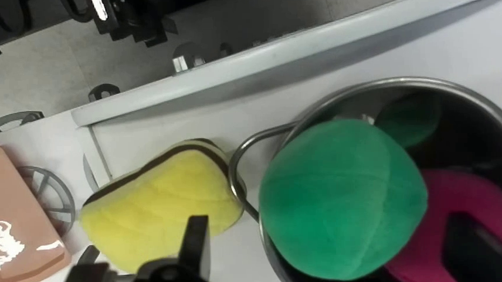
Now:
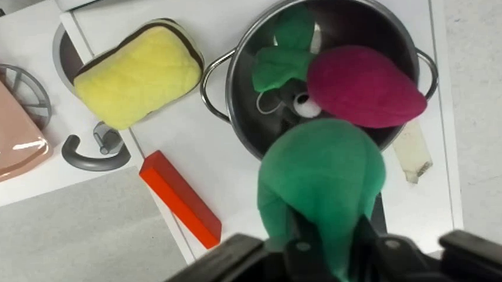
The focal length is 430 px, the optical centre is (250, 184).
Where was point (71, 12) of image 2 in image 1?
[89, 127]
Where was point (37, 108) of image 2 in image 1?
[61, 213]
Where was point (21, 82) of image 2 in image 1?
[48, 185]
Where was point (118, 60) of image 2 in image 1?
[136, 189]
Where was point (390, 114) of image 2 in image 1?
out of view
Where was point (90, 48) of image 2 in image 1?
[107, 169]
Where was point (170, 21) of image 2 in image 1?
[207, 143]
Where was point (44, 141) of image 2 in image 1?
[63, 248]
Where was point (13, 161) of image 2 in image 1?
[28, 268]
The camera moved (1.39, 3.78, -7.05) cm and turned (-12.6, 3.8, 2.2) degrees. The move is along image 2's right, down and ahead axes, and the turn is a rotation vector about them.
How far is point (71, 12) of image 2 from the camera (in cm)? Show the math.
Match in image 1: (89, 127)
Lens distortion: small
Without the rotation = (89, 127) rotated by (12.6, -3.8, -2.2) degrees = (41, 31)
Disparity in x = 41 - 71 = -30 px
Pixels from centre = 41 - 250 = -209 px
Depth = (focal length * move right - pixels from centre * move ahead) / disparity = (430 * 1.39 - (-209) * (-7.05)) / (-30) = (597.7 - 1473.45) / (-30) = -875.75 / (-30) = 29.2 cm
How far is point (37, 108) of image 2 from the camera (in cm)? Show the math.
Match in image 1: (61, 213)
Lens distortion: small
Without the rotation = (61, 213) rotated by (12.6, -3.8, -2.2) degrees = (24, 125)
Disparity in y = 125 - 108 = 17 px
Pixels from centre = 125 - 184 = -59 px
Depth = (focal length * move down - pixels from centre * move ahead) / disparity = (430 * 3.78 - (-59) * (-7.05)) / 17 = (1625.4 - 415.95) / 17 = 1209.45 / 17 = 71.1 cm
